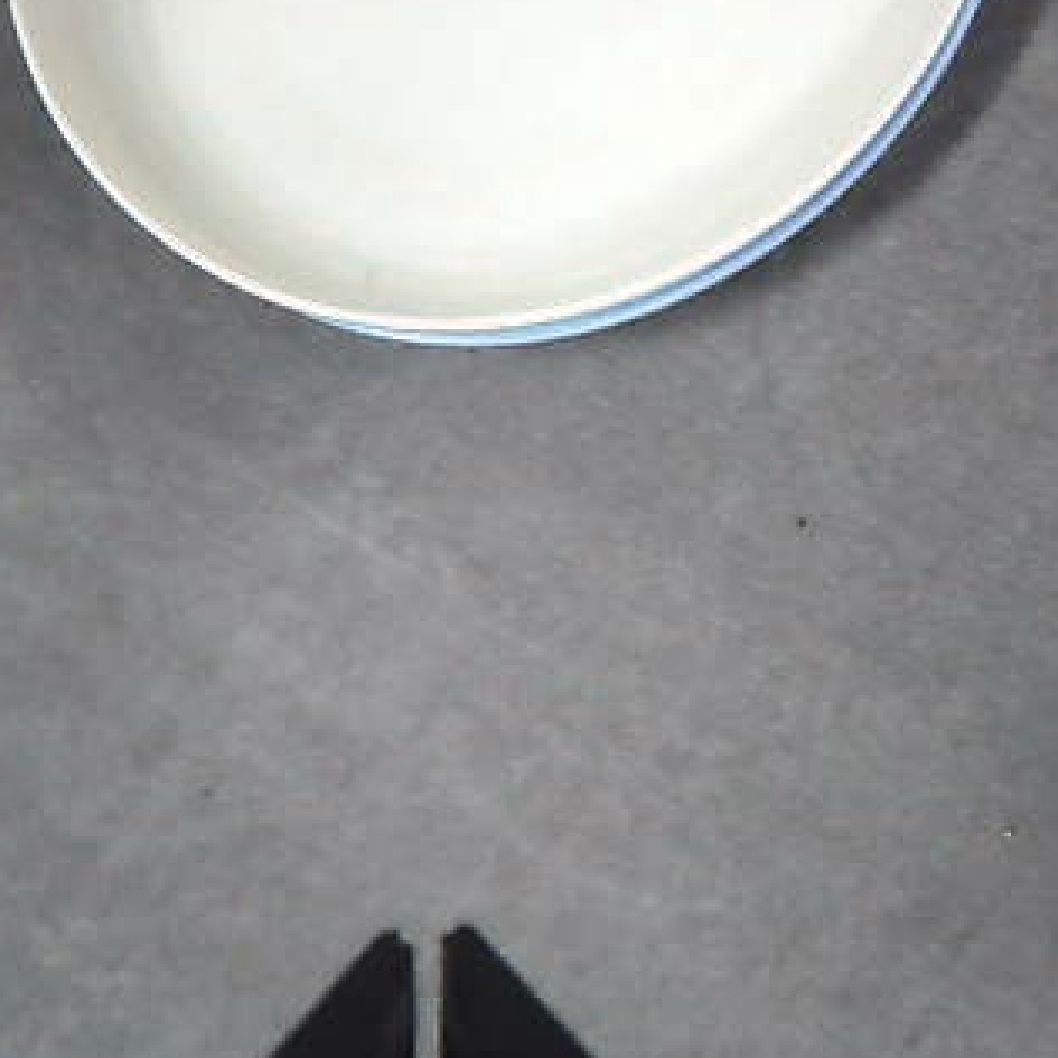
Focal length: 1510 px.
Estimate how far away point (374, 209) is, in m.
0.331
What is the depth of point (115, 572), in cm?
34.4
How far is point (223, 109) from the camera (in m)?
0.345
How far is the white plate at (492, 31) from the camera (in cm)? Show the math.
Physical size: about 18.9 cm
Opposite edges: (35, 82), (938, 82)
Size in the image = 938 - 35 = 903 px
Depth = focal length * physical size / size in the image = 1510 * 18.9 / 903 = 31.6 cm
